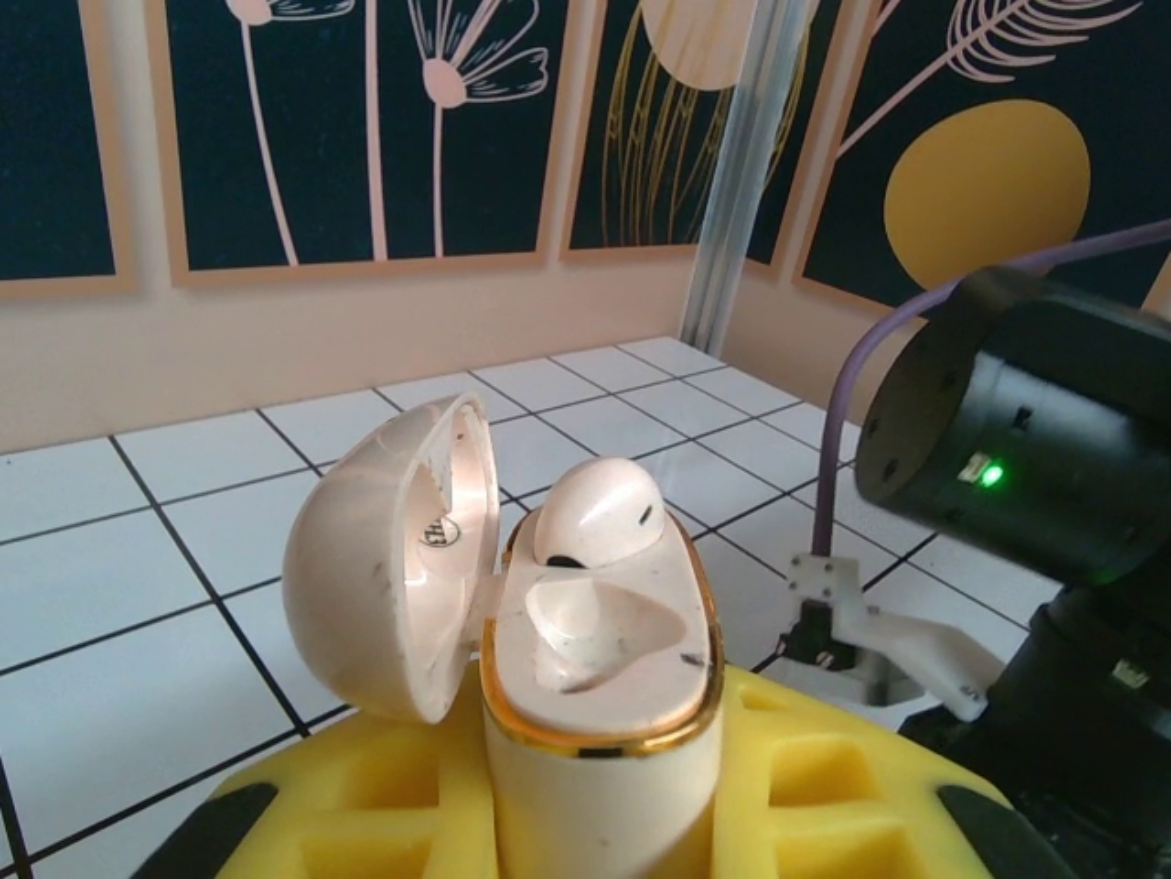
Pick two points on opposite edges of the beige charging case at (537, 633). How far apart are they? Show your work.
True size ≈ 4.5 cm
Endpoints: (358, 446), (709, 811)
Size in pixels = √((709 − 358)² + (811 − 446)²) = 506 px
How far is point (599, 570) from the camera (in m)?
0.080
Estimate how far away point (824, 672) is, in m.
0.260
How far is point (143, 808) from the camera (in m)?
0.274
